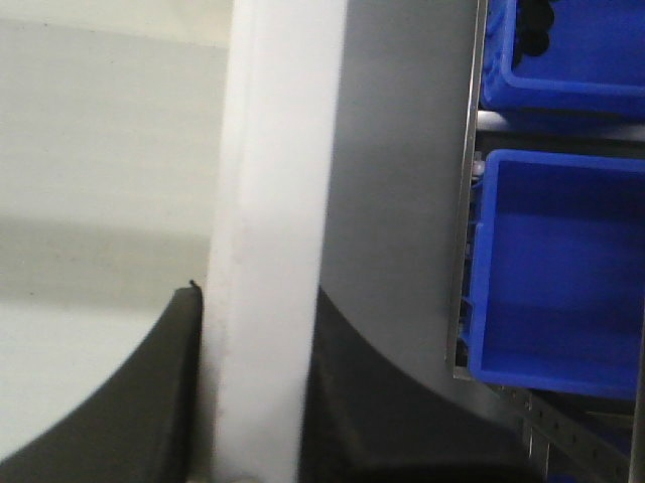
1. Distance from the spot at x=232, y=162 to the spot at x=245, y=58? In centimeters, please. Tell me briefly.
Roughly 1.8 cm in a straight line.
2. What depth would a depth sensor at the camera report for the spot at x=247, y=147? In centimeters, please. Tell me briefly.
8.1 cm from the camera.
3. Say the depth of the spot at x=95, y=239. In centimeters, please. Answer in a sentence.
It's roughly 28.6 cm from the lens.
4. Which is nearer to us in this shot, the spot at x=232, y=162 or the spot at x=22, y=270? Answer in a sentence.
The nearer one is the spot at x=232, y=162.
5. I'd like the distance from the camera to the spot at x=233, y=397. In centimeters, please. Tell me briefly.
Around 8.2 cm.
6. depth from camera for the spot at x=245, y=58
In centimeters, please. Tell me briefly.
8.6 cm.
